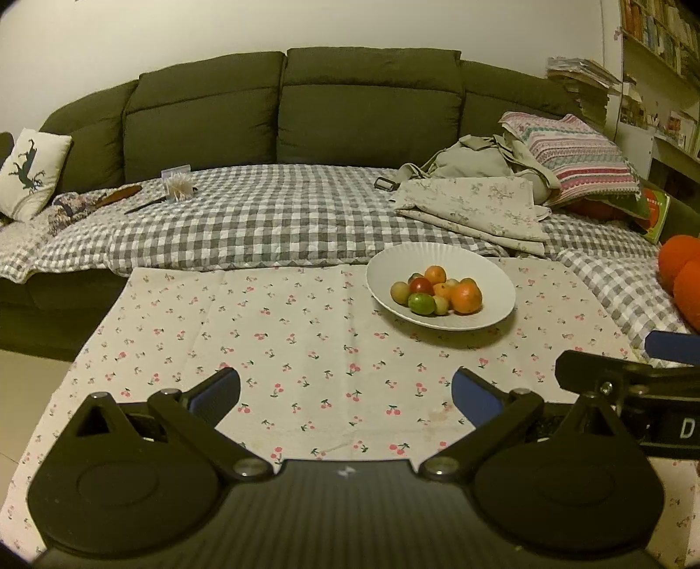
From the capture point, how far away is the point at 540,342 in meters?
0.38

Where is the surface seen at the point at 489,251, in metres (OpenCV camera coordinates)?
(0.247, -0.074, 0.520)

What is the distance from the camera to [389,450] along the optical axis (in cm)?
27.2

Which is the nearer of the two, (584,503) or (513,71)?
(584,503)

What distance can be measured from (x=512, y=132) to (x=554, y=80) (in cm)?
64.6

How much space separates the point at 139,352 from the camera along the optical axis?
0.36 meters

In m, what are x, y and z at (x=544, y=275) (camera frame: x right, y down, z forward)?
(0.342, -0.032, 0.488)

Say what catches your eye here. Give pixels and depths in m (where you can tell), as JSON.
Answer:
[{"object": "cherry-print cloth", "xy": [285, 342], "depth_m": 0.392}, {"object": "red fruit", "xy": [421, 285], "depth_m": 0.420}, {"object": "striped cushion", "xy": [577, 158], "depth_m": 0.594}, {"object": "white ribbed bowl", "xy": [476, 267], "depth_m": 0.481}, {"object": "grey checked blanket", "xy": [271, 218], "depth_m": 0.545}, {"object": "small pillow", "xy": [31, 171]}]

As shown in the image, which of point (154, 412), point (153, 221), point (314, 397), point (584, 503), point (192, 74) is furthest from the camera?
point (192, 74)

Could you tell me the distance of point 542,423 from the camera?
80 mm

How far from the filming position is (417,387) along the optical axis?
1.102ft

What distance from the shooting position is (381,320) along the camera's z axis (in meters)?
0.42

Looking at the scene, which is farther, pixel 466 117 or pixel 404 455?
pixel 466 117

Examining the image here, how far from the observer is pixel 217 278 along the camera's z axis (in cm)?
50.5

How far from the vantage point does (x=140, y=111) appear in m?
0.86

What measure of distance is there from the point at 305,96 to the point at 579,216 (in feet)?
2.85

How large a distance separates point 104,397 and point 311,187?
69.7 cm

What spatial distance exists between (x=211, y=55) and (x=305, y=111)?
526 millimetres
